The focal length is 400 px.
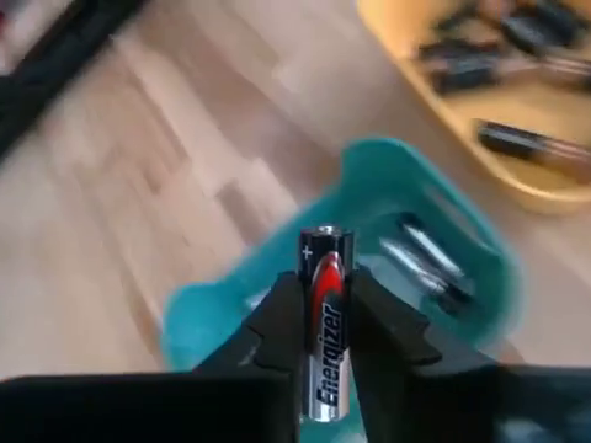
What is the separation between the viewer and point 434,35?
243 millimetres

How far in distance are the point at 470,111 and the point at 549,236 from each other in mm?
78

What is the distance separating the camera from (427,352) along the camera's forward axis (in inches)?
2.51

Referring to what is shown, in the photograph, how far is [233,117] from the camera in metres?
0.293

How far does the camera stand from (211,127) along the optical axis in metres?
0.300

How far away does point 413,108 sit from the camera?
239 millimetres

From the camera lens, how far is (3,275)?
36.1 cm

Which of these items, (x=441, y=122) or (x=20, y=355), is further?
(x=20, y=355)

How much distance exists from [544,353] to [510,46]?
0.162m

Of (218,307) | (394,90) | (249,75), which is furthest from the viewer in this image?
(249,75)

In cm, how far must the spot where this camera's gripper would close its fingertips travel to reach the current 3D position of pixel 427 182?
10.3

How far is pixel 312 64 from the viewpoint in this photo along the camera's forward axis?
0.277 metres

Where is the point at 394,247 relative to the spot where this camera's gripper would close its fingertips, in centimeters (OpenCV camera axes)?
(4.6, -0.5, 11.0)

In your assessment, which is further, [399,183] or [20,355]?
[20,355]

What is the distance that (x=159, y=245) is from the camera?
11.53 inches

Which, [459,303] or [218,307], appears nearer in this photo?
[459,303]

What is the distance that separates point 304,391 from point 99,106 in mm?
356

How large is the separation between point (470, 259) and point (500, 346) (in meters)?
0.044

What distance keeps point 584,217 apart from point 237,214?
0.638ft

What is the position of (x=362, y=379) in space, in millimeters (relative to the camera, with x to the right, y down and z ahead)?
(14, 33, 84)

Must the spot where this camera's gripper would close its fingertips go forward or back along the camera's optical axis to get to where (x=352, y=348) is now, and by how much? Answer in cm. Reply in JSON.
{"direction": "back", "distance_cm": 1.9}

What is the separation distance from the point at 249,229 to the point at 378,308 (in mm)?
190

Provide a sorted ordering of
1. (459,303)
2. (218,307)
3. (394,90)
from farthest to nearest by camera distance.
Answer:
(394,90) → (218,307) → (459,303)

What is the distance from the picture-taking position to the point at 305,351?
0.311ft

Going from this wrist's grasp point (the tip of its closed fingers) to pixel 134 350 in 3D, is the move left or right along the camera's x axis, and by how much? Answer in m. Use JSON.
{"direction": "left", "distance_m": 0.122}

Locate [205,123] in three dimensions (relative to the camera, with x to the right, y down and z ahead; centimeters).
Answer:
(-6.9, -7.5, 30.3)

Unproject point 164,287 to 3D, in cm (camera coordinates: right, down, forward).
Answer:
(-9.4, 4.7, 28.2)
